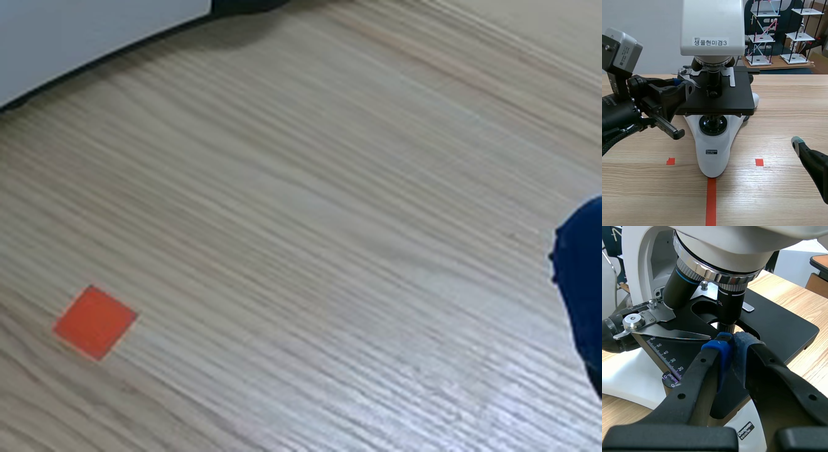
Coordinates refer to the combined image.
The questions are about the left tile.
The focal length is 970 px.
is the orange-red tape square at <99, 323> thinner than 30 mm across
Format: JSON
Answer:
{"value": true}
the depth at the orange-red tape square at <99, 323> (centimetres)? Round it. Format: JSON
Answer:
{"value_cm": 30}
